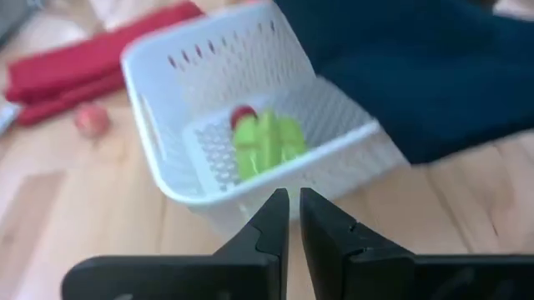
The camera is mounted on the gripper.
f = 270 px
Input: What's the horizontal offset of the red cherry @ column 244, row 109 from the tool tip in this view?
A) left: 0.03 m
B) right: 0.03 m
Output: A
Input: What's the horizontal offset of the pink fruit @ column 92, row 117 from the tool tip in this view?
A) left: 0.18 m
B) right: 0.18 m
Output: A
Input: how much further forward from fingertips to the red cherry @ column 244, row 109
A) 0.14 m
B) 0.25 m
Output: A
Input: I'd like the distance from the camera to the pink fruit @ column 92, row 117.
A) 0.12 m
B) 0.05 m
C) 0.25 m
Output: C
